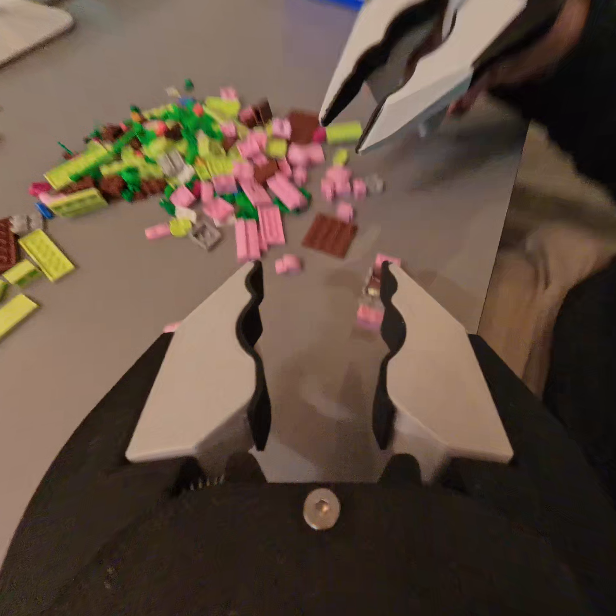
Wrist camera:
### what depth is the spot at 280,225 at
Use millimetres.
230

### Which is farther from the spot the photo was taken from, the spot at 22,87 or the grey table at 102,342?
spot at 22,87

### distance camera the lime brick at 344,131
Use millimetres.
269

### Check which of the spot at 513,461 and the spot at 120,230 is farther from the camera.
spot at 120,230

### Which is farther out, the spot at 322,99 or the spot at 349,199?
spot at 322,99

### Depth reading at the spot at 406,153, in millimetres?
266

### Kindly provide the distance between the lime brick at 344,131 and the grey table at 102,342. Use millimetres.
247

